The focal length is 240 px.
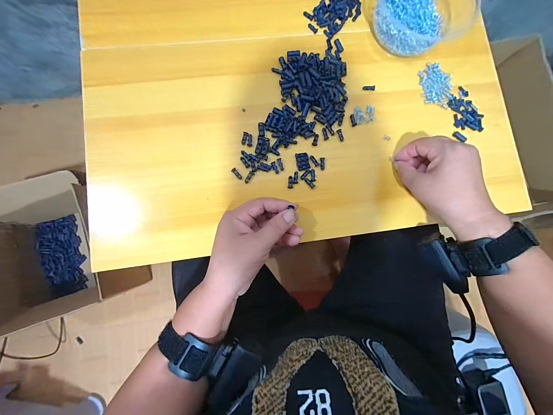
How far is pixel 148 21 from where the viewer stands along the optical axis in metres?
0.347

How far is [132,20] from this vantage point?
0.342 m

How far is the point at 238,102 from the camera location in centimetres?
33.2

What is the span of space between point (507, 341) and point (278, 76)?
1.337ft

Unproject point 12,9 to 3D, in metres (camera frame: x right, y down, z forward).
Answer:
(-0.625, -0.469, 0.566)

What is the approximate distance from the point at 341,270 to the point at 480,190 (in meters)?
0.253

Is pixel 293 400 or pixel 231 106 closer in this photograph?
pixel 293 400

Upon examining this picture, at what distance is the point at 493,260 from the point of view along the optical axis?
9.11 inches

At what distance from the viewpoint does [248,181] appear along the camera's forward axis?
0.316 metres

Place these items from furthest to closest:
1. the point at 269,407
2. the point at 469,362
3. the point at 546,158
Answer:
1. the point at 546,158
2. the point at 469,362
3. the point at 269,407

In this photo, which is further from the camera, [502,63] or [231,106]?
[502,63]

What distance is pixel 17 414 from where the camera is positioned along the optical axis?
0.697 meters

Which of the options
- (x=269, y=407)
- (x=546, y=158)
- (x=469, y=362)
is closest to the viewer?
(x=269, y=407)

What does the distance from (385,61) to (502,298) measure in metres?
0.336

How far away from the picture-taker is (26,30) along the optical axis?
2.020ft

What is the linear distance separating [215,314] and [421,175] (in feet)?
0.901

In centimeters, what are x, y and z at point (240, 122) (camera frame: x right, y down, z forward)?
(-4.9, -11.5, 32.6)

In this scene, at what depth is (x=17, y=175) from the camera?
33.65 inches

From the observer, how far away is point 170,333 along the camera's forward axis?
9.42 inches

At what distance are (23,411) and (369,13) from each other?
4.300ft

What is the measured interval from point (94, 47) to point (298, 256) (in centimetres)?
44.6

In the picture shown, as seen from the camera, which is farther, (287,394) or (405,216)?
(405,216)

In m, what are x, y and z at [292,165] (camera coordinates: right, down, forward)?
(0.022, -0.057, 0.321)
